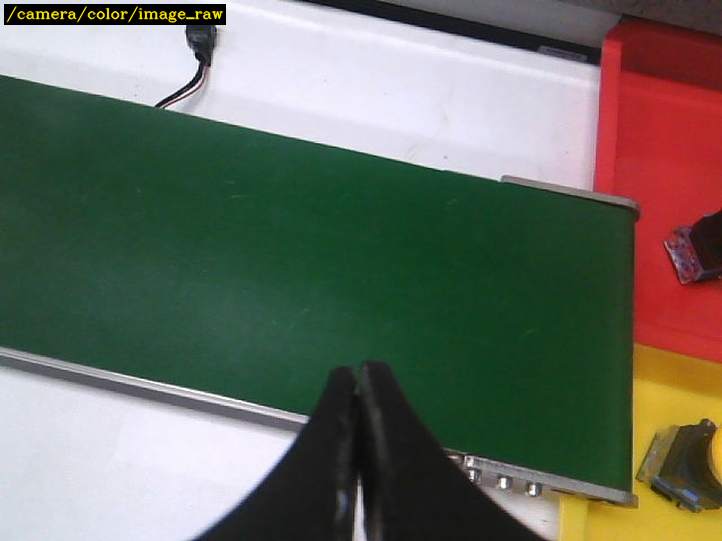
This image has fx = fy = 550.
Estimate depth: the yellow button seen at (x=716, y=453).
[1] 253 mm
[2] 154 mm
1
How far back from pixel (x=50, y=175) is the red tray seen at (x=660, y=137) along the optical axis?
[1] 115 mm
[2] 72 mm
1
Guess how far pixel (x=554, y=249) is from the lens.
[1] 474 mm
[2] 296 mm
2
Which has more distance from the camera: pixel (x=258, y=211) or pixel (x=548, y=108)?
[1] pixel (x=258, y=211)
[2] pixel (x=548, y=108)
2
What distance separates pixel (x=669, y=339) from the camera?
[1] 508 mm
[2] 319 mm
2
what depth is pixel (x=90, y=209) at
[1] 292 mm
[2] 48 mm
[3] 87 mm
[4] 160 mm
1
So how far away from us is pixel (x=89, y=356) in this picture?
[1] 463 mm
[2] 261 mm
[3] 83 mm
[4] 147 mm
2
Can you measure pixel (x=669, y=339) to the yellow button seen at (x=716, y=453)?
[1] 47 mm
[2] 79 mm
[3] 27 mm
2
